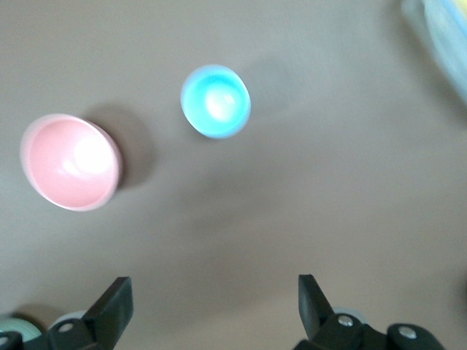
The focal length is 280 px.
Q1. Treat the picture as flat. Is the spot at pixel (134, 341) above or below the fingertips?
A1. Below.

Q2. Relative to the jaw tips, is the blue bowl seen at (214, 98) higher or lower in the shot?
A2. Higher.

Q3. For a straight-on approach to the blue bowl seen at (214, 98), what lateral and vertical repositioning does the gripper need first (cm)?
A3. Left: 1.5 cm; up: 14.0 cm.

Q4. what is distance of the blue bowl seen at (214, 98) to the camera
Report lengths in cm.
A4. 39.5 cm.

